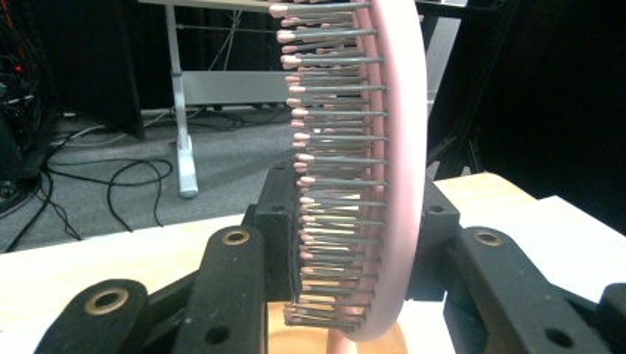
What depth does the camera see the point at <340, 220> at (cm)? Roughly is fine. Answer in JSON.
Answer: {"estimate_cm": 8}
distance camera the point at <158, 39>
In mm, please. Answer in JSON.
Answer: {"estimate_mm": 1565}
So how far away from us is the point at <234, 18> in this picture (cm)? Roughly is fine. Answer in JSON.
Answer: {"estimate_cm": 151}
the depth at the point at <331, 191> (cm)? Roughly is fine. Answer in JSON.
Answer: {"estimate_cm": 8}
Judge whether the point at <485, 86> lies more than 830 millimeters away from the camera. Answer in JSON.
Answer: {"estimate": true}
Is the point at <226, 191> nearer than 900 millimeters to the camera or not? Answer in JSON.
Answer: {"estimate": false}
